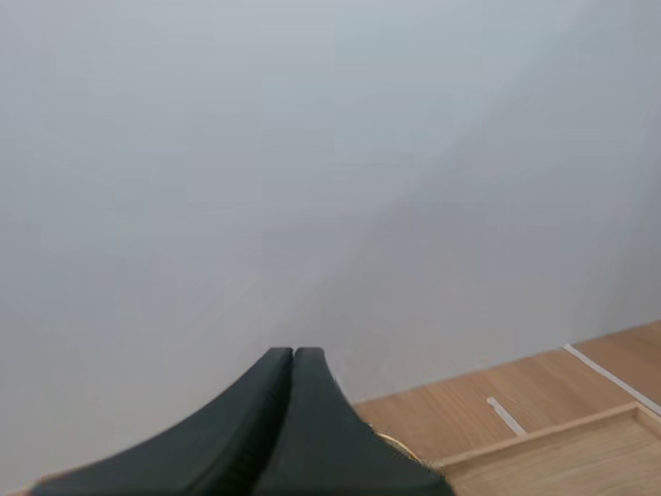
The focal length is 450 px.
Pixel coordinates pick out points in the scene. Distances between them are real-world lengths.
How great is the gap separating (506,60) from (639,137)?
0.738ft

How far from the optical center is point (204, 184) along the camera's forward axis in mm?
450

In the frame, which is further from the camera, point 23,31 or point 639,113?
point 639,113

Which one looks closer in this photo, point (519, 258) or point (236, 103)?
point (236, 103)

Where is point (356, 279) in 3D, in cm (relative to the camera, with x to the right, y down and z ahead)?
(3.1, 3.7, 52.5)

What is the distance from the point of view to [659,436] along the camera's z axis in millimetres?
451

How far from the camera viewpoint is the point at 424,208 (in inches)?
20.33

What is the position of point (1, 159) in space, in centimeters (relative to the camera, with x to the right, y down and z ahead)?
(-29.1, -7.9, 40.1)

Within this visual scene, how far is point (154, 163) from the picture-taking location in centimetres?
43.2

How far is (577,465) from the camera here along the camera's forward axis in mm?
433

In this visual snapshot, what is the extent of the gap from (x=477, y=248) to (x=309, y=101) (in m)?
0.27

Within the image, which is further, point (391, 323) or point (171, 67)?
point (391, 323)

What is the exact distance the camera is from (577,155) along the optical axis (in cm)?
54.4

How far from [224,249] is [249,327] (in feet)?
0.32

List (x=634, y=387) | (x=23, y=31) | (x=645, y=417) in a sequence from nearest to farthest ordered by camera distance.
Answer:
(x=23, y=31)
(x=645, y=417)
(x=634, y=387)

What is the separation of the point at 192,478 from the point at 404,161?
1.529 ft

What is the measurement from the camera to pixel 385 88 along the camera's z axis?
1.519 ft

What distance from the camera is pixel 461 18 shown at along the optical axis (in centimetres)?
45.9

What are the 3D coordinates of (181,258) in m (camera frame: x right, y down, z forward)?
(-0.154, 0.012, 0.468)

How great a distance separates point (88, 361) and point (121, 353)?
3.3 cm

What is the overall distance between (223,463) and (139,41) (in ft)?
1.40

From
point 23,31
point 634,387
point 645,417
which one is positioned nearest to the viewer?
point 23,31

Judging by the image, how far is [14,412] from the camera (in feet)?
1.57
